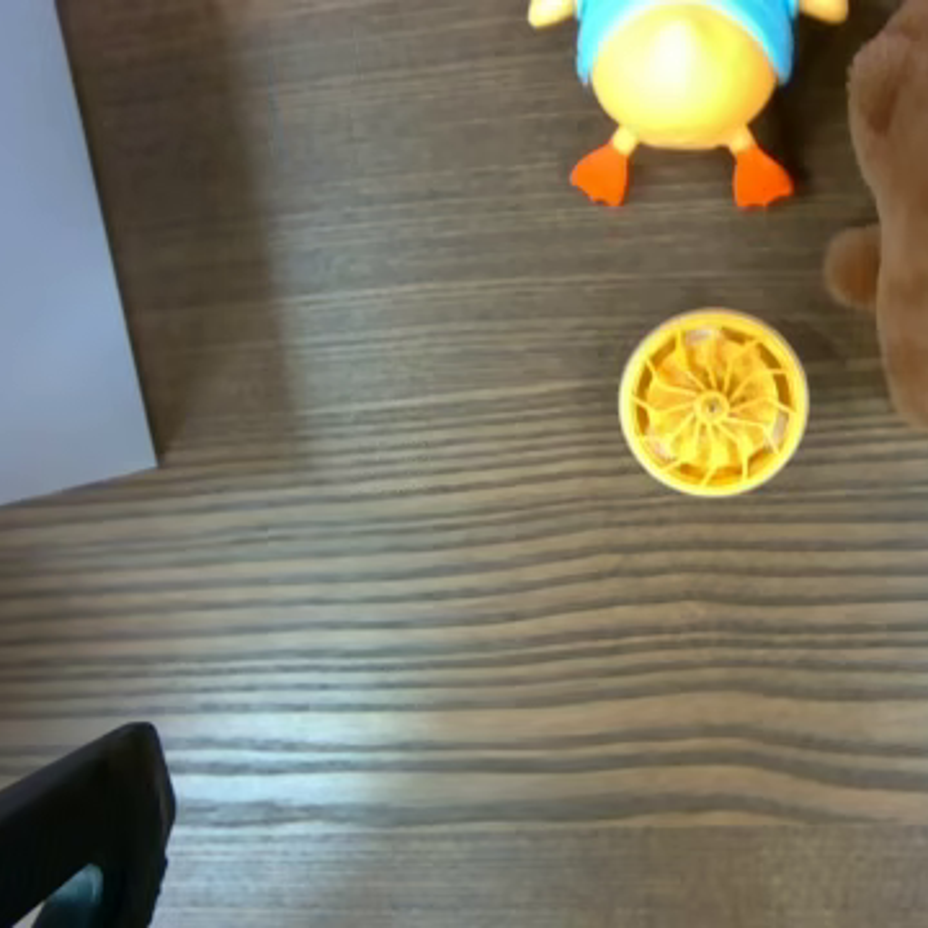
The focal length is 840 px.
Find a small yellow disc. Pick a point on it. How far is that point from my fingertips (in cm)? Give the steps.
Where the fingertips would meet: at (588, 768), depth: about 9.5 cm
Small yellow disc: at (715, 390), depth: about 22.7 cm
Forward = object depth - fingertip depth = 22.7 - 9.5 = 13.2 cm
Right of the fingertips: about 3.4 cm
Down from the fingertips: about -5.4 cm
Distance = sqrt(forward^2 + right^2 + down^2) = sqrt(13.2^2 + 3.4^2 + (-5.4)^2) = 14.7 cm
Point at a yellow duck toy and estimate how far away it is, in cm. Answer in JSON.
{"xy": [681, 60], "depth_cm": 19.9}
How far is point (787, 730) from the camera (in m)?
0.264
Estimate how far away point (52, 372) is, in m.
0.241
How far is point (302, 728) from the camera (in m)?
0.288
